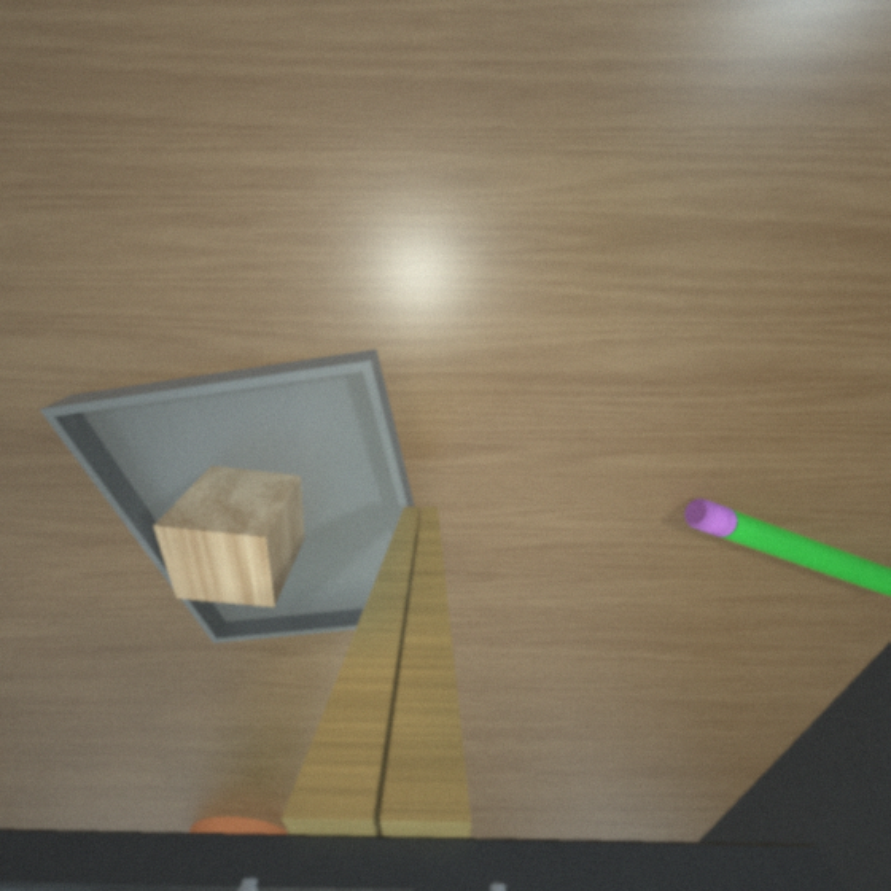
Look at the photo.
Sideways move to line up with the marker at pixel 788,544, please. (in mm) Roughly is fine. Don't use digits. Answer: Right one hundred forty-eight millimetres
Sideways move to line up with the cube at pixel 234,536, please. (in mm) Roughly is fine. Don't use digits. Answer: Left fifty-seven millimetres
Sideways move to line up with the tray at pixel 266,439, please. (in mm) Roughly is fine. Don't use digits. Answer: Left fifty-eight millimetres
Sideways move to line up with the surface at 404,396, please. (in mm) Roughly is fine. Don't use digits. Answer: Left six millimetres
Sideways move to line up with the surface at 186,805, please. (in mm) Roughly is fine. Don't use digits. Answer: Left two hundred eight millimetres
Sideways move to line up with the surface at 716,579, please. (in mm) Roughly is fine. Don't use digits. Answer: Right one hundred thirty-seven millimetres
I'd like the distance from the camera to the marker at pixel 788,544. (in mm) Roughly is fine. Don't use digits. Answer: One hundred fifty-seven millimetres
